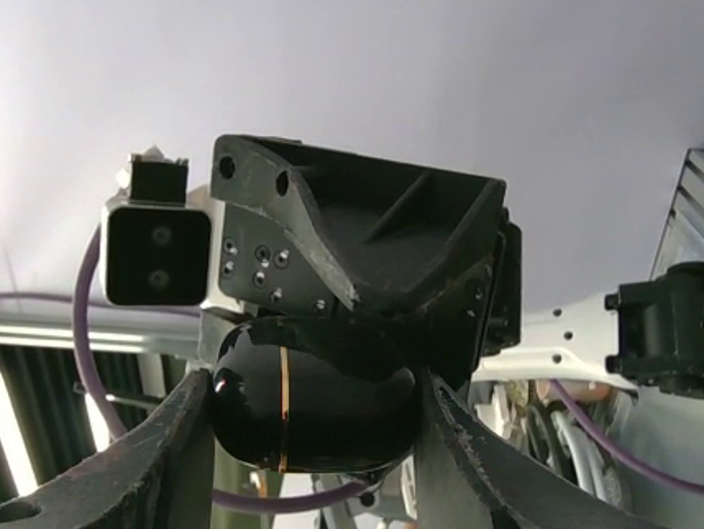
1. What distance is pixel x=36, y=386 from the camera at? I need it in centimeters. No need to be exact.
Roughly 280 cm.
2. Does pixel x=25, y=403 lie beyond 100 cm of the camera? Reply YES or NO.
YES.
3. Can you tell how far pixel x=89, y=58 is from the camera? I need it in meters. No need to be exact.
Approximately 0.71 m.
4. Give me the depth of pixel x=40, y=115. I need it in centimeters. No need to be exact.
The camera is 75 cm from pixel x=40, y=115.
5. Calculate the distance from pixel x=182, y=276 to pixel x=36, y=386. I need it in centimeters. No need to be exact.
About 292 cm.
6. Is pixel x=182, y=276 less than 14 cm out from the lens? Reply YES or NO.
NO.
